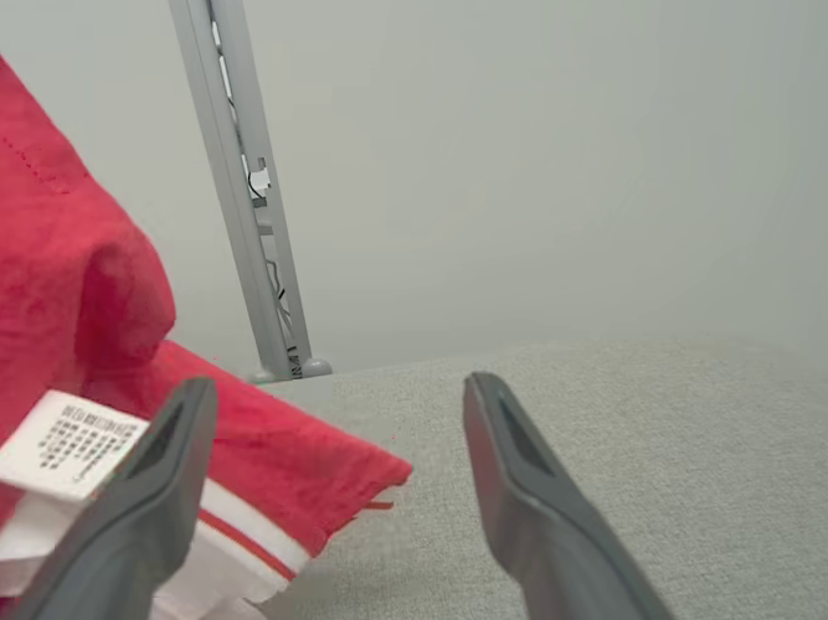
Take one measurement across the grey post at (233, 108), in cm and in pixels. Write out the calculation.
True size ~ 7.3 cm
Endpoints: (198, 116), (262, 102)
Size in the image = sqrt((262 - 198)**2 + (116 - 102)**2) = 66 px
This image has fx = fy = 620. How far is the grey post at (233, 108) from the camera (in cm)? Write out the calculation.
Distance from the camera = focal length * true size / size in the image = 620 * 7.3 / 66 = 68.6 cm
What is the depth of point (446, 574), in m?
0.275
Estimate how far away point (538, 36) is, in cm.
65.7
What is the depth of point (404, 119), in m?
0.692
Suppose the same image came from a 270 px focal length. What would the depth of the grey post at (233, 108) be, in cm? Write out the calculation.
Distance from the camera = focal length * true size / size in the image = 270 * 7.3 / 66 = 29.9 cm
